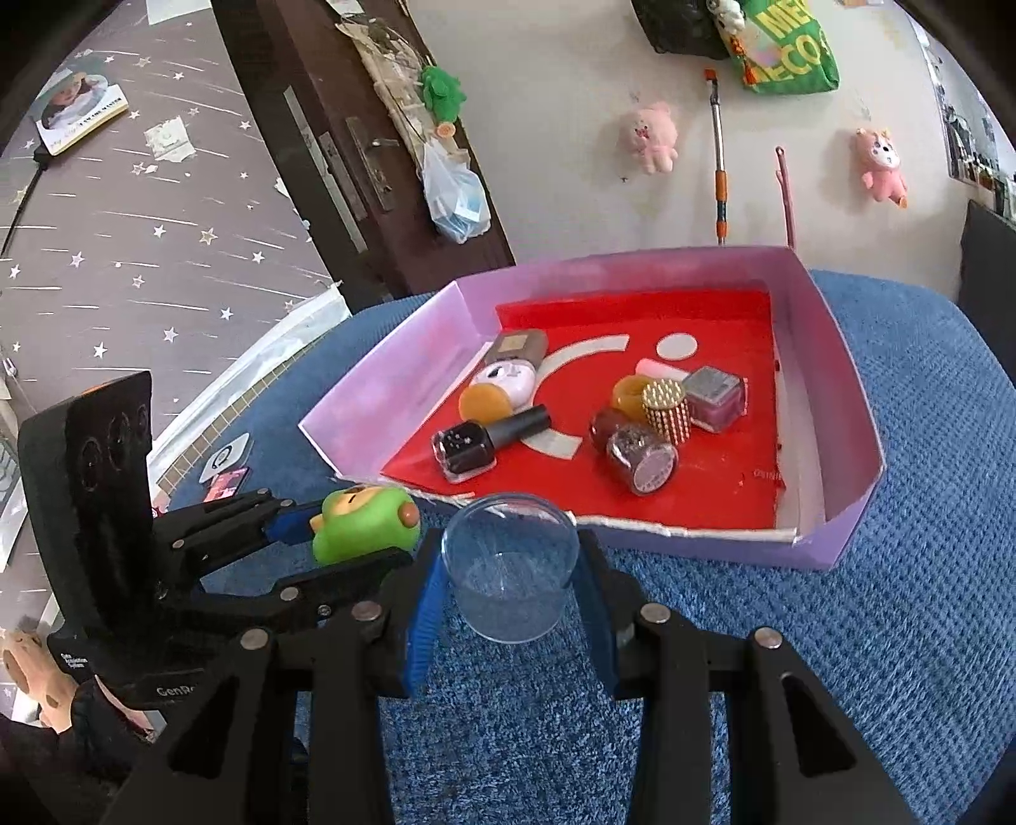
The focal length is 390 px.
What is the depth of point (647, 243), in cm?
118.2
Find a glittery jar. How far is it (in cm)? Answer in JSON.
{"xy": [642, 465], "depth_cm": 18.1}
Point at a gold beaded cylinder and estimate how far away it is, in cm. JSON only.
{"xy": [666, 414], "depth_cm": 19.4}
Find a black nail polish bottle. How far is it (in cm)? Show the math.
Pixel: (482, 441)
Edges: (436, 461), (550, 418)
Size in the image = √((550 - 436)² + (461 - 418)²) = 122 px
True size ≈ 7.8 cm
Distance from the camera = focal length · true size / size in the image = 390 · 7.8 / 122 = 24.9 cm
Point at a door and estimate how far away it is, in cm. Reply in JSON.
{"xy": [355, 127], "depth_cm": 60.6}
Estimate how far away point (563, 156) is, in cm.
107.3
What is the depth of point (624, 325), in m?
0.31
